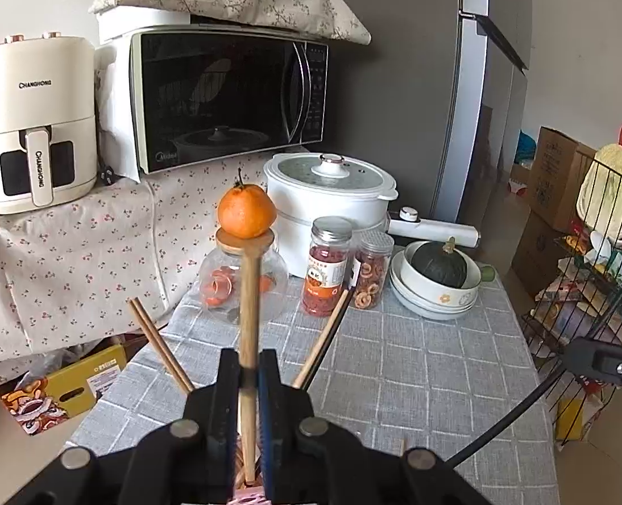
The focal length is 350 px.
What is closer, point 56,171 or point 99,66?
point 56,171

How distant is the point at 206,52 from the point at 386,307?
0.53m

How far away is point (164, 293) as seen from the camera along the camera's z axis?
64.9 centimetres

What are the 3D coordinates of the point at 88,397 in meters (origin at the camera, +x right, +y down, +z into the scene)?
(-0.428, 0.288, 0.542)

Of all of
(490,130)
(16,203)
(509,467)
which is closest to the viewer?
(509,467)

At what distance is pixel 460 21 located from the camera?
635 millimetres

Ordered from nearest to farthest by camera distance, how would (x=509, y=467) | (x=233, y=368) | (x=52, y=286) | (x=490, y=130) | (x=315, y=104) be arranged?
(x=233, y=368), (x=509, y=467), (x=52, y=286), (x=315, y=104), (x=490, y=130)

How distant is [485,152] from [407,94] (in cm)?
27.7

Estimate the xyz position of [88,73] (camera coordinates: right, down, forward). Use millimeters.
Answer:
(-355, -314, 445)

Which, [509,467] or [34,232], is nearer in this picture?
[509,467]

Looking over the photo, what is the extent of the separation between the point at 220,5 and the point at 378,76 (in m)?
0.49

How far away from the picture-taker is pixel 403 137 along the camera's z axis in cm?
85.3

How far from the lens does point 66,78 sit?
395 mm

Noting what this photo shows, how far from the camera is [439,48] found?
0.70m

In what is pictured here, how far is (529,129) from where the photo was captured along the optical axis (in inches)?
95.14

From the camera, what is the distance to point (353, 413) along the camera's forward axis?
15.51 inches

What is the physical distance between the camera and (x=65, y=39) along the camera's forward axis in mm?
367

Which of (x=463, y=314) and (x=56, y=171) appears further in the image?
(x=463, y=314)

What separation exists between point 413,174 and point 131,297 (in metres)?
0.73

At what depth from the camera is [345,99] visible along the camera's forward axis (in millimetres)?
912

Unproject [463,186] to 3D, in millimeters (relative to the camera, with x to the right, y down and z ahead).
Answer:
(379, -162, 796)

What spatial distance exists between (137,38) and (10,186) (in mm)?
305

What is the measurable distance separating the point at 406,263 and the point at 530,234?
974mm
